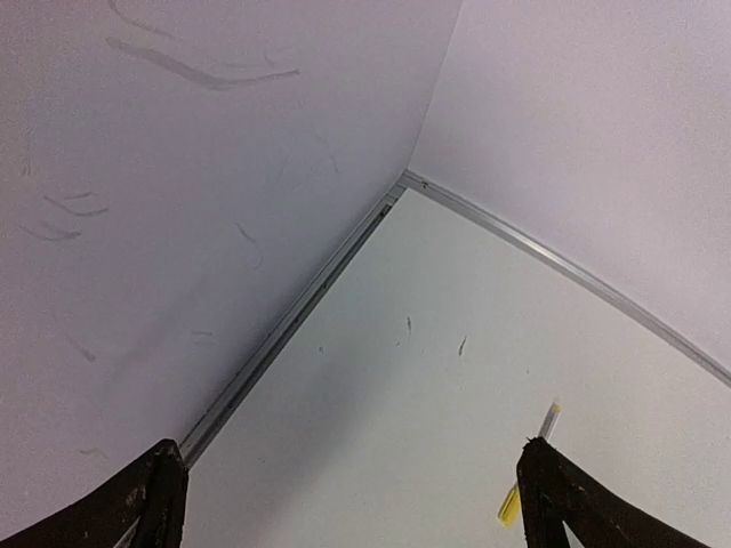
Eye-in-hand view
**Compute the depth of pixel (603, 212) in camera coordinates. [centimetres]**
Depth: 46.2 centimetres.

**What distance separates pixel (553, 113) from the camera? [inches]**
Roughly 16.5 inches.

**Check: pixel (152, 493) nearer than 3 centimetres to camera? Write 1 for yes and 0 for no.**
0

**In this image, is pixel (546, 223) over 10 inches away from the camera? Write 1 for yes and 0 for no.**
1

